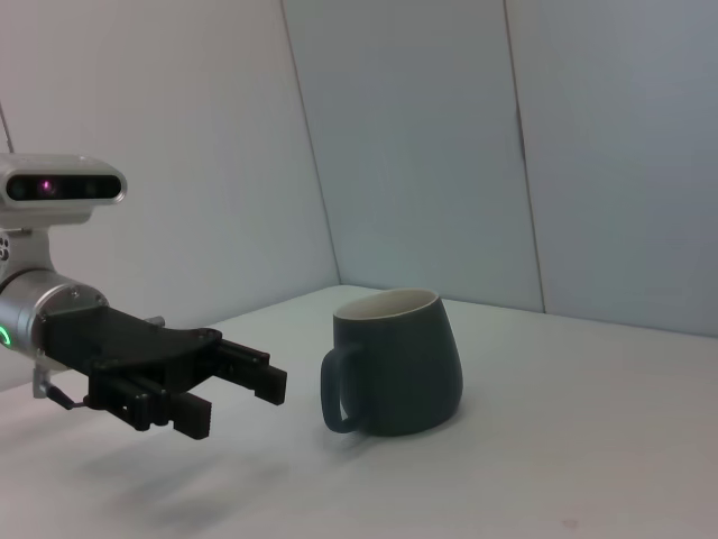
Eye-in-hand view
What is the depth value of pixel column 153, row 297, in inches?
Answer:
33.7 inches
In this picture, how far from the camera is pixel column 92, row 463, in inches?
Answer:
20.5 inches
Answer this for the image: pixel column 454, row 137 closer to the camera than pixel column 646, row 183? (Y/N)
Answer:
N
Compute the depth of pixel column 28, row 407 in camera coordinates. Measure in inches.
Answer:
27.0 inches
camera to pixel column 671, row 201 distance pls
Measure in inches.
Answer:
21.3 inches
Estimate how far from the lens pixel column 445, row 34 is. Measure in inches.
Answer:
26.9 inches
